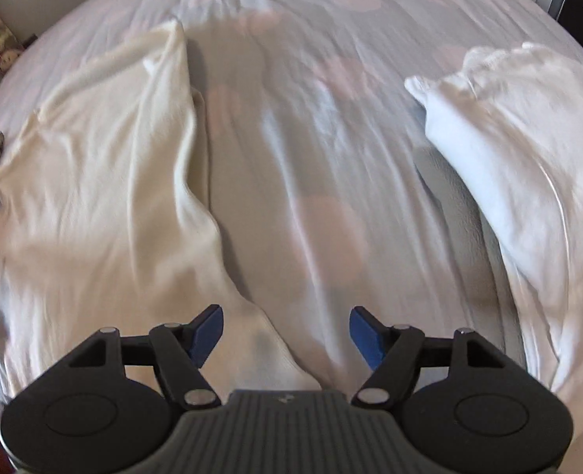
Q1. Could you figure out which of point (125, 24) and point (164, 261) is farther away?
(a) point (164, 261)
(b) point (125, 24)
A1. b

Q2. How far away from the viewer does point (380, 12) sit?
(a) 581 mm
(b) 291 mm
A2. b

Q3. Point (95, 70): more than 200 mm from the lens or not?
(a) No
(b) Yes
A3. b

Q4. So how far away from us is point (137, 164) in this picture?
(a) 169 mm
(b) 257 mm
A4. b

Q5. Looking at this photo, is point (299, 13) farther from the camera than point (355, 303)?
(a) No
(b) Yes
A5. b

Q6. How far apart are point (380, 12) and point (125, 24) in real space, point to point?
(a) 225 mm
(b) 491 mm
(c) 103 mm
(d) 1070 mm
A6. b

